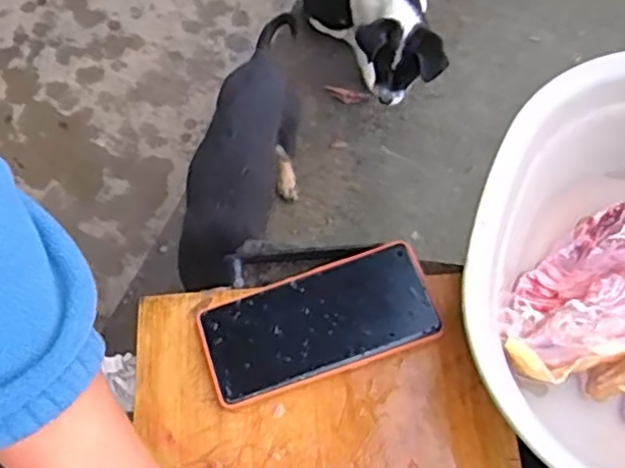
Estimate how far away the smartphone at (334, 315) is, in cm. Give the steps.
Opposite edges: (209, 361), (426, 285)
Actual size parallel to the image plane ≈ 16.0 cm
Size in the image = √((426 - 209)² + (361 - 285)²) = 230 px
Focal length ≈ 710 px
Depth = focal length × actual size / size in the image = 710 × 16.0 / 230 = 49.4 cm
